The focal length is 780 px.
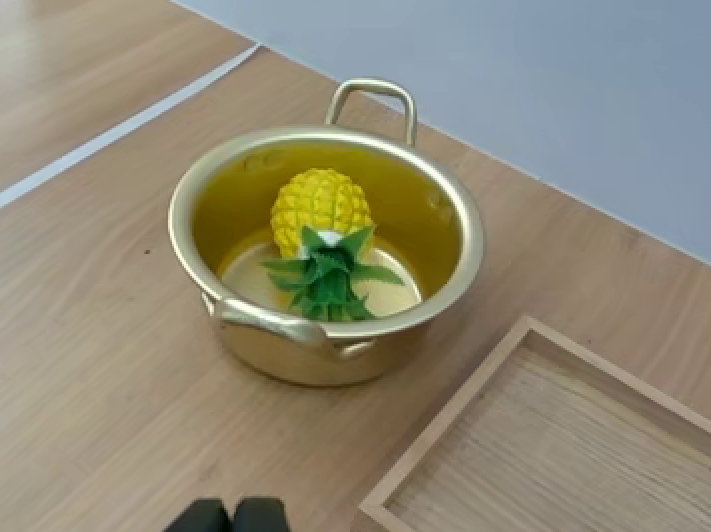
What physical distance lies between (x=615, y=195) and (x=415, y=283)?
0.548 ft

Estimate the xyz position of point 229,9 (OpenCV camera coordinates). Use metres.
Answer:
(-0.108, -0.218, 0.671)

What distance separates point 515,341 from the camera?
1.400 ft

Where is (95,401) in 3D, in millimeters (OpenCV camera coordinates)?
(-137, 71, 398)

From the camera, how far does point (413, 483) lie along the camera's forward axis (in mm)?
373

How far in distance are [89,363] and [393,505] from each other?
0.596 feet

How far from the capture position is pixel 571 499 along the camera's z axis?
1.235ft

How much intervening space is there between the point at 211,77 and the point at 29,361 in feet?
0.989

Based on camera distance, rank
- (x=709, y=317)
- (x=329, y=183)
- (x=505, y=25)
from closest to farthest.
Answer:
(x=329, y=183) → (x=709, y=317) → (x=505, y=25)

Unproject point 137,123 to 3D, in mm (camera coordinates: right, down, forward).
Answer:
(-161, -105, 574)

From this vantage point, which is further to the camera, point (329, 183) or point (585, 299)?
point (585, 299)

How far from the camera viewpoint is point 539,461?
0.390 meters

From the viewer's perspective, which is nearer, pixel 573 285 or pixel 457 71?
pixel 573 285

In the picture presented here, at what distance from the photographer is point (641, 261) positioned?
0.520 metres

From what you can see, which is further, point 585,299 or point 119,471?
point 585,299

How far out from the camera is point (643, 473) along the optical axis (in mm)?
391

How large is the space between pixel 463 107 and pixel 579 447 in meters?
0.279

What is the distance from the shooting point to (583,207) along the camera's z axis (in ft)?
1.819

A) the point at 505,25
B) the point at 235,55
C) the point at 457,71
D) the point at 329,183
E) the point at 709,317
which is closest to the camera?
the point at 329,183

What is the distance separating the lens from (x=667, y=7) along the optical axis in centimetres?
45.6

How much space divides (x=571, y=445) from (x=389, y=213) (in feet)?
0.573

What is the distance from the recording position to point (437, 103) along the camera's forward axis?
1.937 ft

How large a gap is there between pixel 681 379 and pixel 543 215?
0.491 feet
